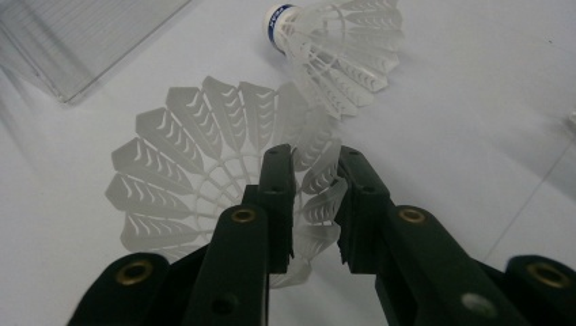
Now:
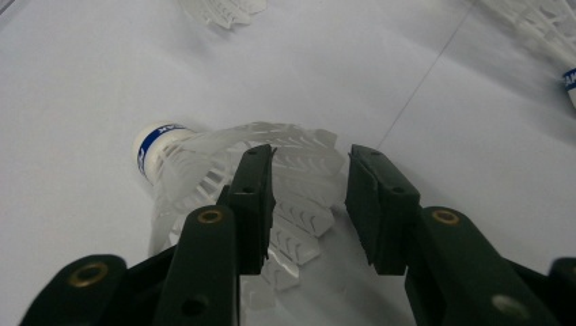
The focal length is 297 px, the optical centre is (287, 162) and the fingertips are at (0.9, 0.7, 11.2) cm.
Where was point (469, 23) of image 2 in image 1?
[571, 154]
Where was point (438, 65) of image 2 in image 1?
[541, 191]
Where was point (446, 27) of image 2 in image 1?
[549, 154]
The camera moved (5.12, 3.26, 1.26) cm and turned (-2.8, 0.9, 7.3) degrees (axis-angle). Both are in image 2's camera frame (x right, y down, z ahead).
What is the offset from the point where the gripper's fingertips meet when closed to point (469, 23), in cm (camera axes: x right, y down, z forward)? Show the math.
Match in image 1: (571, 154)
Lens distortion: small
With the camera's turn undone = (571, 154) rotated by (2.8, -0.9, -7.3) degrees = (560, 104)
Parallax in x = 560 − 469 = 91 px
Pixels from centre = 560 − 287 = 273 px
Depth = (focal length × move right − pixels from centre × move ahead) ÷ parallax = (297 × 5.12 − 273 × 1.26) ÷ 91 = (1520.64 − 343.98) ÷ 91 = 1176.66 ÷ 91 = 12.9 cm
Right of the camera ≈ 8.0 cm
Down from the camera ≈ -6.2 cm
From the fingertips = (right, down, depth) − fingertips = (8.0, -6.2, 12.9) − (0.9, 0.7, 11.2) = (7.1, -6.9, 1.7) cm
Between the fingers? no
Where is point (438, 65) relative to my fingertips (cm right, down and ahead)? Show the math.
Match in image 1: (541, 191)
Lens distortion: small
With the camera's turn undone = (541, 191) rotated by (2.8, -0.9, -7.3) degrees = (533, 144)
Parallax in x = 533 − 438 = 95 px
Pixels from centre = 533 − 287 = 246 px
Depth = (focal length × move right − pixels from centre × move ahead) ÷ parallax = (297 × 5.12 − 246 × 1.26) ÷ 95 = (1520.64 − 309.96) ÷ 95 = 1210.68 ÷ 95 = 12.7 cm
Right of the camera = (x − centre x) × depth ÷ focal length = (438 − 287) × 12.7 ÷ 297 = 6.5 cm
Down from the camera = (y − centre y) × depth ÷ focal length = (65 − 162) × 12.7 ÷ 297 = -4.1 cm
From the fingertips = (right, down, depth) − fingertips = (6.5, -4.1, 12.7) − (0.9, 0.7, 11.2) = (5.6, -4.8, 1.5) cm
Between the fingers? no
